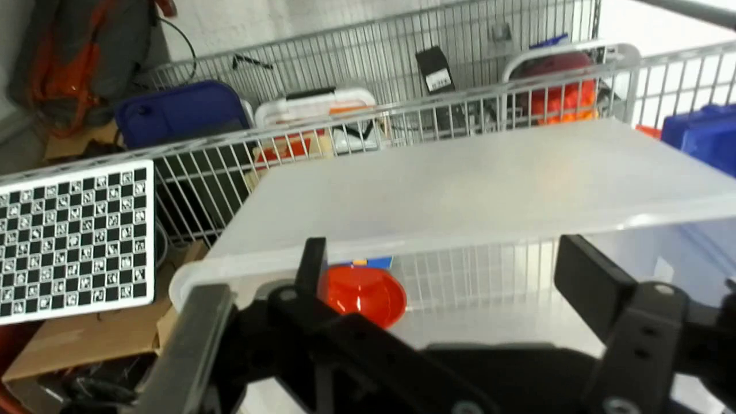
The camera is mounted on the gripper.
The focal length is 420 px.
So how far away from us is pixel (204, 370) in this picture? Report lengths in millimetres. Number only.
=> 87
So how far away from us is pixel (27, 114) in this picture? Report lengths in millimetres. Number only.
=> 1028
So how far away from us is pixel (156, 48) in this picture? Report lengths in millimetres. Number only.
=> 1160
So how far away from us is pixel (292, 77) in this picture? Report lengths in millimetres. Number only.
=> 1127
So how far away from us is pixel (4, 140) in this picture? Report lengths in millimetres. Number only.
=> 957
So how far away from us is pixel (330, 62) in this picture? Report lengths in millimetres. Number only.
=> 1088
